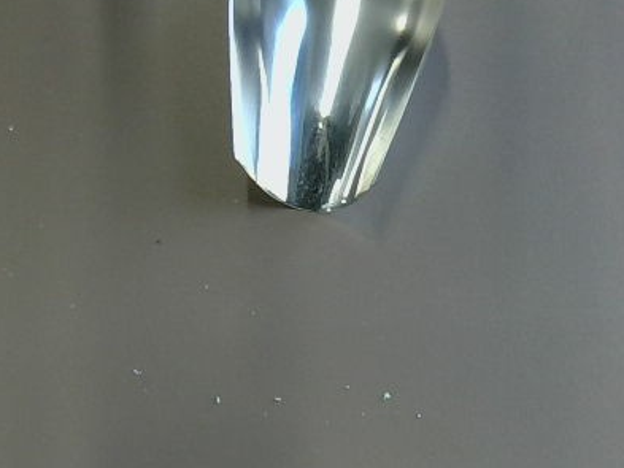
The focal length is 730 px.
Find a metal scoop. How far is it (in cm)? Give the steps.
Position in the image: (329, 38)
Opposite edges: (232, 87), (412, 87)
Apparent span = 412 - 232 = 180 px
Actual span ~ 8.1 cm
Distance from the camera = focal length * actual span / apparent span = 730 * 8.1 / 180 = 32.9 cm
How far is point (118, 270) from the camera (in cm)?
35.9
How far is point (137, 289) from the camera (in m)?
0.357
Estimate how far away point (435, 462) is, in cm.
33.9
